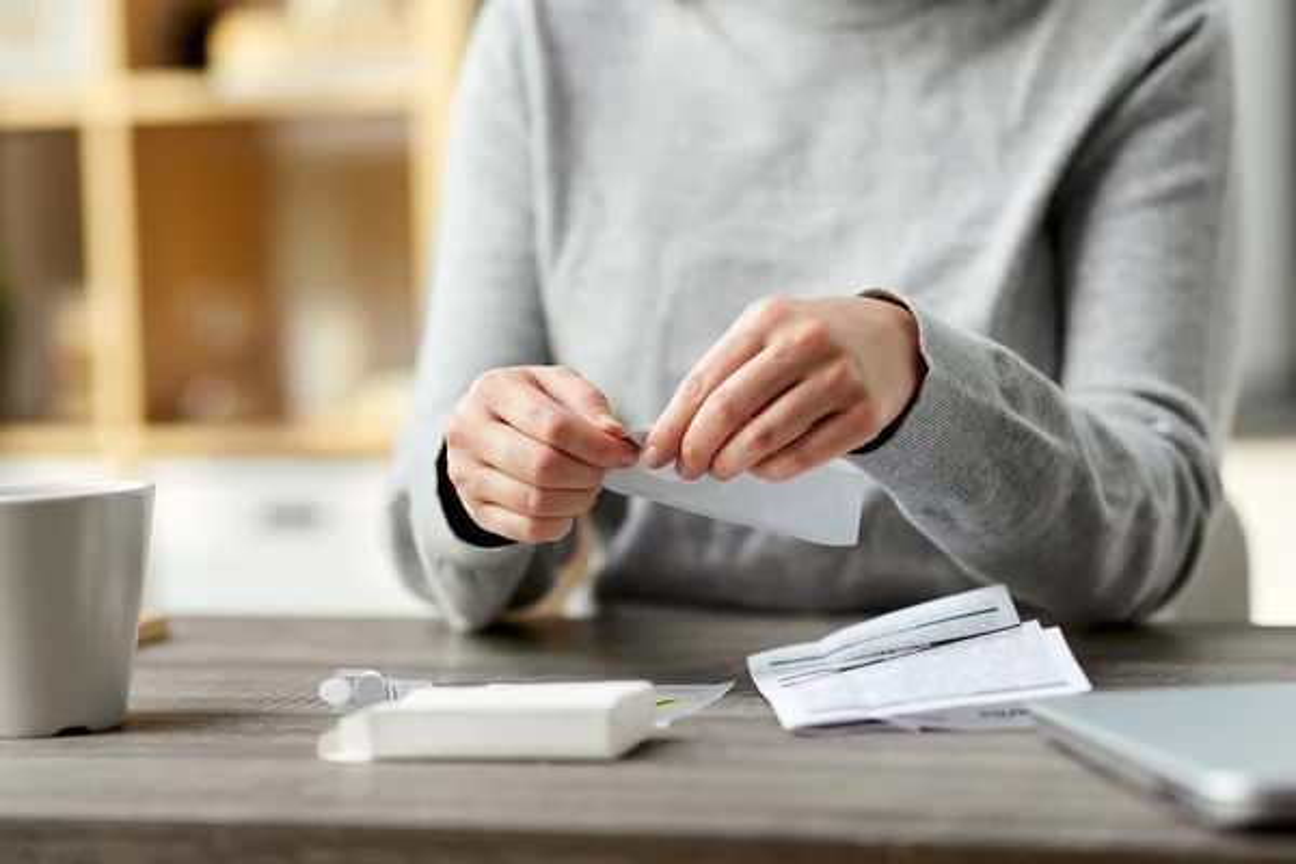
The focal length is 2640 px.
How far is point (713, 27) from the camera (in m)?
1.743
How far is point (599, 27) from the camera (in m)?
1.748
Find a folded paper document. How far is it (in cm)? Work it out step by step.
Pixel: (921, 668)
Opposite edges: (757, 685), (1068, 655)
Span in the image = √((1068 - 757)² + (685 - 655)²) = 312 px
Real span ≈ 14.0 cm
Distance = focal length × real span / span in the image = 2640 × 14.0 / 312 = 118.5 cm
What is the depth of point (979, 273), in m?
1.625
